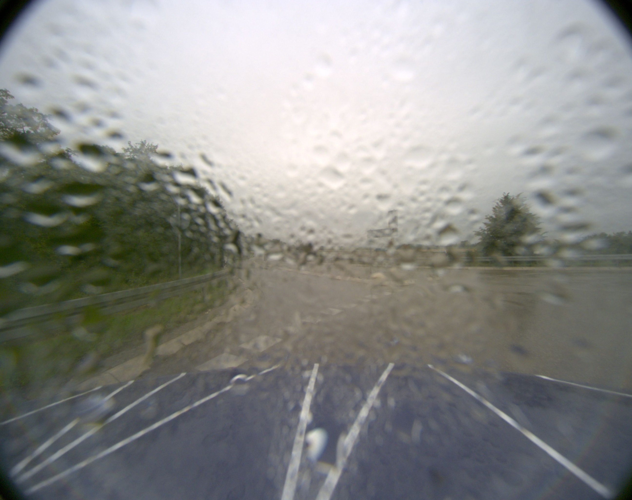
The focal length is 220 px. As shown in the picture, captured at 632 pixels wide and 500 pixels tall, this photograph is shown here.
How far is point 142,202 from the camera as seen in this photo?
59.0 feet

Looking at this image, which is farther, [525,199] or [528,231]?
[525,199]

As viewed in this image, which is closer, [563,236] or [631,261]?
[631,261]

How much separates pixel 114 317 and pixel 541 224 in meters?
26.6

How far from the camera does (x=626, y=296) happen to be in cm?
712

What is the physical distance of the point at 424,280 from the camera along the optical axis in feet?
34.5

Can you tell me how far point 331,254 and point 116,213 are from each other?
31998 millimetres

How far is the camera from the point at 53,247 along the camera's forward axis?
308 inches

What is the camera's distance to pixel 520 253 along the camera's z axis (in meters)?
18.8

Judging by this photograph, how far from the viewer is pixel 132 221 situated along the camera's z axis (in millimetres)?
16081

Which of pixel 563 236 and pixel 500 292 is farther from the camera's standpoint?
pixel 563 236

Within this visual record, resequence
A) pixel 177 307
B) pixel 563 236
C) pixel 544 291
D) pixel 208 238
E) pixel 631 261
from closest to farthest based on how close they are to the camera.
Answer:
pixel 177 307 → pixel 544 291 → pixel 631 261 → pixel 563 236 → pixel 208 238

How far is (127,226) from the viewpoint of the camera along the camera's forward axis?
1504cm

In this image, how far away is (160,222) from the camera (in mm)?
19048

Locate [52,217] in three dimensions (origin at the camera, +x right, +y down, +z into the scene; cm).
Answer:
(-954, -127, 800)

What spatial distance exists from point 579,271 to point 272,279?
19.3 metres

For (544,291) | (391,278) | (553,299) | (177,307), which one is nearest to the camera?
(177,307)

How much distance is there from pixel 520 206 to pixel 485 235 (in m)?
3.41

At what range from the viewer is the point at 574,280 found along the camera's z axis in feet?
34.5

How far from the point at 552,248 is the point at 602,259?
5609 millimetres

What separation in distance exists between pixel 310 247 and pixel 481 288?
30.8 metres

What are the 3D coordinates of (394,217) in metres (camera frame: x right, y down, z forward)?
(4.01, -1.82, 11.45)

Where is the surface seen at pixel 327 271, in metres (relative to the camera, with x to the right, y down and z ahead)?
(0.77, 1.38, 16.12)
